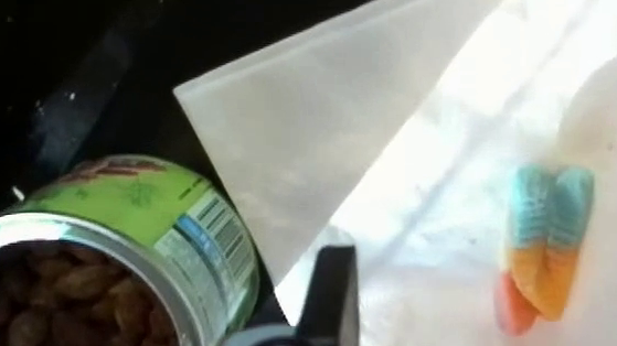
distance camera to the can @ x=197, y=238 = 260 millimeters
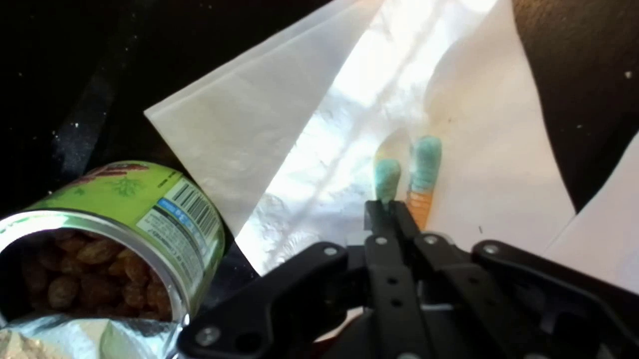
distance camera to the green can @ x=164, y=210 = 158 millimeters
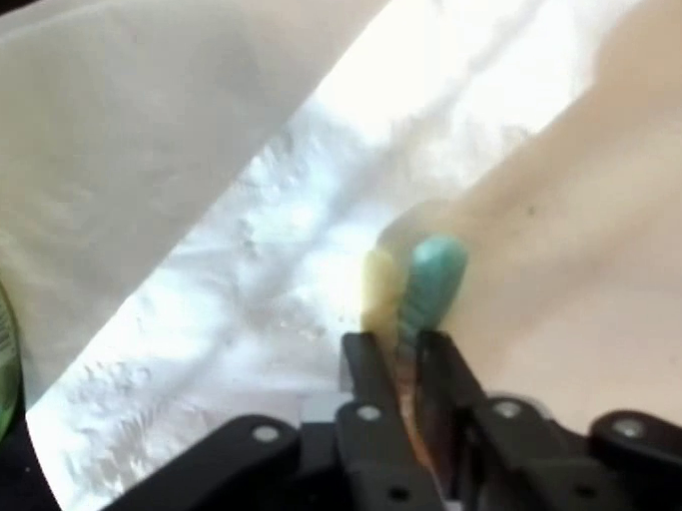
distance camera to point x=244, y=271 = 172 millimeters
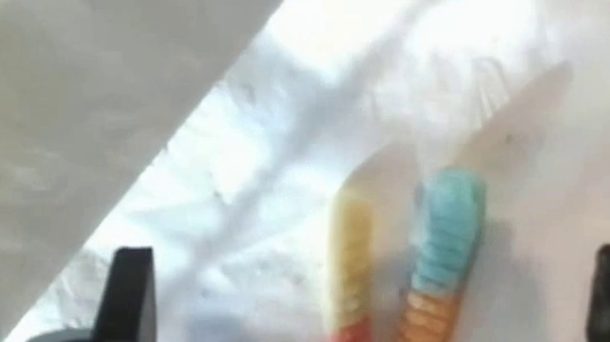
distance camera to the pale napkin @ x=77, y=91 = 187 millimeters
